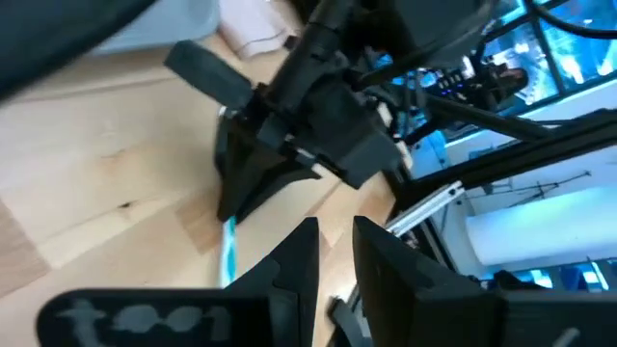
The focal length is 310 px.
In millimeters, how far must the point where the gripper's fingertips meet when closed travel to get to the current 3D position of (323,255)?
234

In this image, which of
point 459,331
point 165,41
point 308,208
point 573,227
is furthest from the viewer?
point 573,227

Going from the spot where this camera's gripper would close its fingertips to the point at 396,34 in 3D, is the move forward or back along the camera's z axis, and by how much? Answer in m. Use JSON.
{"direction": "forward", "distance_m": 0.048}

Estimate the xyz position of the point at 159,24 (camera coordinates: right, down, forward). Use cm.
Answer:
(-12.4, -12.5, 25.3)

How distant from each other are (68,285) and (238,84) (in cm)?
14.3

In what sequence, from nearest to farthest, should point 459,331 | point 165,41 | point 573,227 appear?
point 459,331 < point 165,41 < point 573,227

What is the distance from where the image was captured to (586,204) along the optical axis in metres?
2.539

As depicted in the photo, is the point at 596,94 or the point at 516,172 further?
the point at 596,94

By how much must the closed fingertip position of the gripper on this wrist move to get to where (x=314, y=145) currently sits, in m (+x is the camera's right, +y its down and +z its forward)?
(-0.008, -0.040, 0.101)

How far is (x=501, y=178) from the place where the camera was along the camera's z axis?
1.482 feet

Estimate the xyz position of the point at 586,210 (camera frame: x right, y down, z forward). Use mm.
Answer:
(2263, 279, 2532)

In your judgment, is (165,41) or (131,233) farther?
(165,41)

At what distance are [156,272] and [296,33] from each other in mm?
377

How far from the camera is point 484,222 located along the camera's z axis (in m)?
2.953

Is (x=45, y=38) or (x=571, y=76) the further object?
(x=571, y=76)

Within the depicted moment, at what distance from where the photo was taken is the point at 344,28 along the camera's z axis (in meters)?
0.185

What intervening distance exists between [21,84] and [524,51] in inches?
153.11

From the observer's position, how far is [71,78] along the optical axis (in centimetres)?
19.3

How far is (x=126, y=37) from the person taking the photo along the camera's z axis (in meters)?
0.225

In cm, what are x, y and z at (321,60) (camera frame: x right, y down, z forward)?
(0.7, -7.6, 20.3)

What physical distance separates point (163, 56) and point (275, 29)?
190mm

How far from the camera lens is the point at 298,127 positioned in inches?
8.52

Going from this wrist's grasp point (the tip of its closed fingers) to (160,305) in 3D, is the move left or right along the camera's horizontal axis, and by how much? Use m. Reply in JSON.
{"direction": "left", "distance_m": 0.027}

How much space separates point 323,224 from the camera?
35.3 cm

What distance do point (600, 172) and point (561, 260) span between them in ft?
2.680

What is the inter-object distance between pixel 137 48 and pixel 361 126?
0.553 feet

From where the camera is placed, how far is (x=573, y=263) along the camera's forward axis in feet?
8.597
